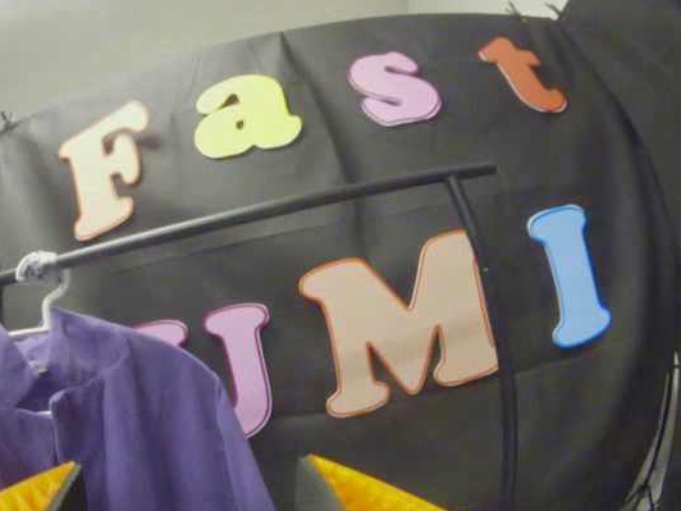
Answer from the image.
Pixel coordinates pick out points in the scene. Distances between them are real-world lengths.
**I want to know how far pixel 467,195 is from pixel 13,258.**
101.6 cm

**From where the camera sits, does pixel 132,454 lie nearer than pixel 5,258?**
yes

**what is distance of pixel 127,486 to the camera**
29.9 cm

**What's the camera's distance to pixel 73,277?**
73.3 cm

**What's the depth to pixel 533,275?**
76.6 cm

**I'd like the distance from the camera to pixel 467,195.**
80.7 cm

